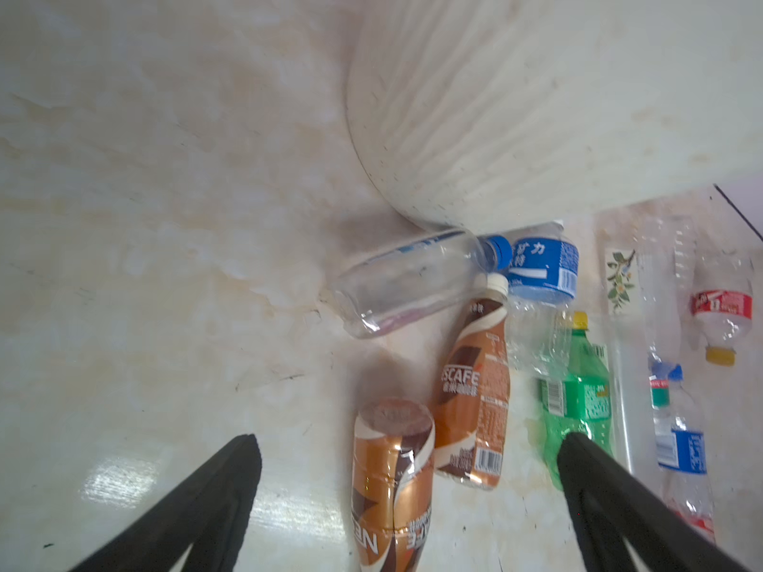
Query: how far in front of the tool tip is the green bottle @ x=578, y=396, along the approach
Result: Around 0.159 meters.
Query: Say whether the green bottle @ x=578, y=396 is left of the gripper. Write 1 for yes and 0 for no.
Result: 0
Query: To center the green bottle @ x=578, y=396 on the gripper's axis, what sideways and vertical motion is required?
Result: 0.166 meters to the right, then 0.148 meters down.
